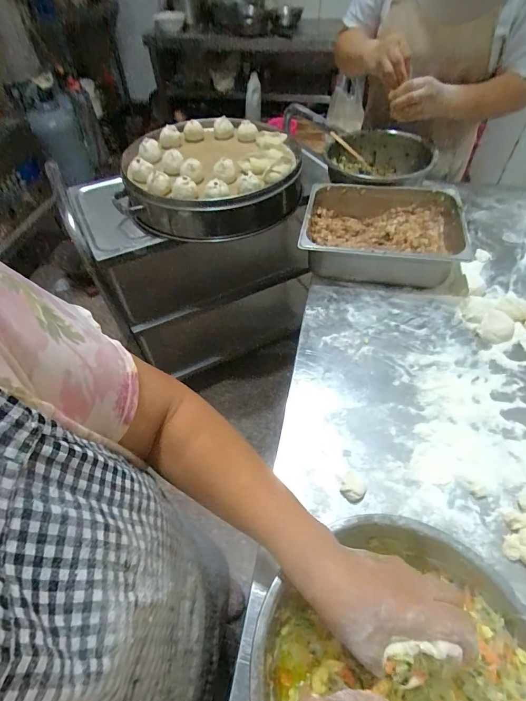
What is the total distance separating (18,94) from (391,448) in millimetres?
2427

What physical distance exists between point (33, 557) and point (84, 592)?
0.04 metres

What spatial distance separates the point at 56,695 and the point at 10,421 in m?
0.12

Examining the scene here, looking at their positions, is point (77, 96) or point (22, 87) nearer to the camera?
point (22, 87)

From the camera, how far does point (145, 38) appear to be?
214.9cm

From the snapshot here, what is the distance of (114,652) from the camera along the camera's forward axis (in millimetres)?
194

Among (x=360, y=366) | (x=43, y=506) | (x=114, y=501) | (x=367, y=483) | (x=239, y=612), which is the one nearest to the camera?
(x=43, y=506)

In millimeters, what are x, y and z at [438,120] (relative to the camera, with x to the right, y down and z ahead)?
(417, -545, 844)

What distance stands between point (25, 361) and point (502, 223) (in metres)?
0.98

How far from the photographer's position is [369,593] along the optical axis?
27.8cm

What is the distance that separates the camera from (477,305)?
2.215ft

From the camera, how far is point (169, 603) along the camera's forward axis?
0.28 m

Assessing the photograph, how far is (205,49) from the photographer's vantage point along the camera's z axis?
181.8 centimetres

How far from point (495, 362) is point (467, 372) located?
57 millimetres

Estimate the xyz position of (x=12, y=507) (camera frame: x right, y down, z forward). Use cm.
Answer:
(-12.5, 7.8, 17.8)

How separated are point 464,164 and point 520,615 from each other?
1.13 m

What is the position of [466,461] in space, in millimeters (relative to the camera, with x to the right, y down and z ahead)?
(287, 157, 502)

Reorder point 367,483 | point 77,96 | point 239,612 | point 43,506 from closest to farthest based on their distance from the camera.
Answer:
point 43,506 < point 367,483 < point 239,612 < point 77,96

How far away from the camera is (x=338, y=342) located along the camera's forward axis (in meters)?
0.65

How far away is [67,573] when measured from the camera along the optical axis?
0.620ft

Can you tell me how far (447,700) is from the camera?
12.88 inches

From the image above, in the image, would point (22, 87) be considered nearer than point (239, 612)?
No

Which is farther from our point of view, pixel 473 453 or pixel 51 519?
pixel 473 453
